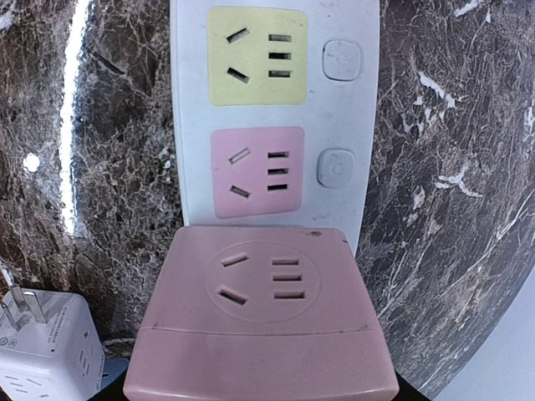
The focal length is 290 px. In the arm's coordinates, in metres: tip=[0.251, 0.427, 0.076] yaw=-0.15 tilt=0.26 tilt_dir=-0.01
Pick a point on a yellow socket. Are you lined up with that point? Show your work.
Yellow socket: pixel (255, 54)
Where the gripper would land: (230, 253)
Gap right in the image ≈ 0.007 m
Gap up in the image ≈ 0.095 m
Image right, in the arm's axes = (cos(yaw), sin(yaw)) = (cos(-0.15), sin(-0.15)) = (0.989, -0.149)
Image up, in the arm's axes = (-sin(yaw), cos(yaw)) = (0.149, 0.989)
Move = gap right × image right + gap up × image up = 0.007 × (0.989, -0.149) + 0.095 × (0.149, 0.989) = (0.021, 0.093) m
Target = tip + move = (0.251, 0.427) + (0.021, 0.093) = (0.272, 0.520) m
Distance to move = √(0.021² + 0.093²) = 0.095 m
Lined up (within 0.02 m)? 0.095 ≥ 0.02, so no
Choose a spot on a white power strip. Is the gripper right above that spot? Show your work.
White power strip: pixel (355, 109)
Where the gripper would land: (230, 253)
Gap right in the image ≈ 0.046 m
Gap up in the image ≈ 0.076 m
Image right, in the arm's axes = (cos(yaw), sin(yaw)) = (cos(-0.15), sin(-0.15)) = (0.989, -0.149)
Image up, in the arm's axes = (-sin(yaw), cos(yaw)) = (0.149, 0.989)
Move = gap right × image right + gap up × image up = 0.046 × (0.989, -0.149) + 0.076 × (0.149, 0.989) = (0.057, 0.068) m
Target = tip + move = (0.251, 0.427) + (0.057, 0.068) = (0.308, 0.495) m
Distance to move = √(0.057² + 0.068²) = 0.089 m
Lined up (within 0.02 m)? 0.089 ≥ 0.02, so no
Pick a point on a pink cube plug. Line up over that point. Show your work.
Pink cube plug: pixel (263, 321)
Where the gripper would land: (230, 253)
Gap right in the image ≈ -0.004 m
Gap up in the image ≈ 0.033 m, ignoring height (the point only appears below the landing spot because of the viewpoint)
Image right, in the arm's axes = (cos(yaw), sin(yaw)) = (cos(-0.15), sin(-0.15)) = (0.989, -0.149)
Image up, in the arm's axes = (-sin(yaw), cos(yaw)) = (0.149, 0.989)
Move = gap right × image right + gap up × image up = -0.004 × (0.989, -0.149) + 0.033 × (0.149, 0.989) = (0.001, 0.033) m
Target = tip + move = (0.251, 0.427) + (0.001, 0.033) = (0.252, 0.460) m
Distance to move = √(0.001² + 0.033²) = 0.033 m
Already lined up (within 0.02 m)? 0.033 ≥ 0.02, so no
